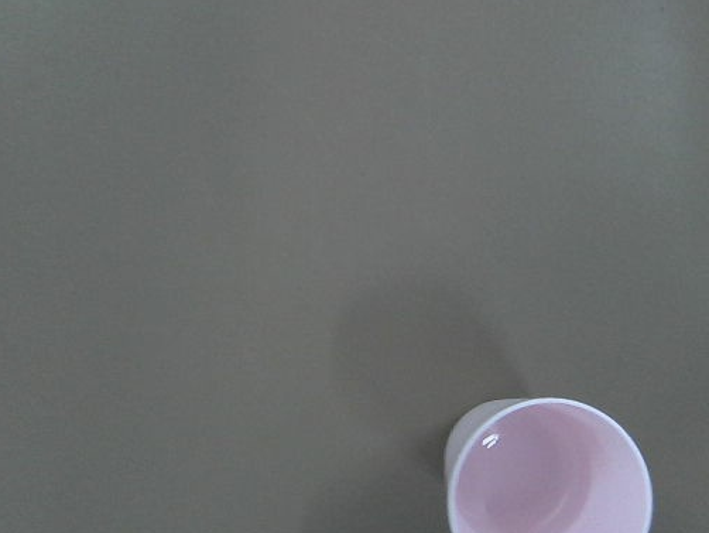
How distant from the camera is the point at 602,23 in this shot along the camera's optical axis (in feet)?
1.03

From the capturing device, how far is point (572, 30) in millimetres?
314

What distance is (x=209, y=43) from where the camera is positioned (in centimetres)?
31.2

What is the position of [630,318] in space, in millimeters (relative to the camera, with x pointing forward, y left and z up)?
(302, -128, -24)

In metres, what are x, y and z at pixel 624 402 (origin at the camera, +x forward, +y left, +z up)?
(0.298, -0.124, -0.062)

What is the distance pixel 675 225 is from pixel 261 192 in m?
0.20

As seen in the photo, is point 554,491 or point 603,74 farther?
point 603,74

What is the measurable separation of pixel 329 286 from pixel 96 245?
108 mm

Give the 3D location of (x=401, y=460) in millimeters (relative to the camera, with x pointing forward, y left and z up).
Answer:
(296, -21, -88)

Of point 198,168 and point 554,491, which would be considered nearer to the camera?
point 554,491

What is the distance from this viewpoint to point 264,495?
0.966 ft

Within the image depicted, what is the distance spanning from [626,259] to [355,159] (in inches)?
5.32

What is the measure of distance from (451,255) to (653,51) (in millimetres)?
139

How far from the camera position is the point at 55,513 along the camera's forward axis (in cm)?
29.3

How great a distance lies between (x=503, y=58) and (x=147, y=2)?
0.561 feet

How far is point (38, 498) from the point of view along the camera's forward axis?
0.29m

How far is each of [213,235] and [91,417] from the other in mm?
98

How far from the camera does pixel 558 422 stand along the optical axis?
0.936 ft

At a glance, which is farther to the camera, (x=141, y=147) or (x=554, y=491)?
(x=141, y=147)

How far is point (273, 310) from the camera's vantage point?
302mm

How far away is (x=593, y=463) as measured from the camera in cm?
27.1
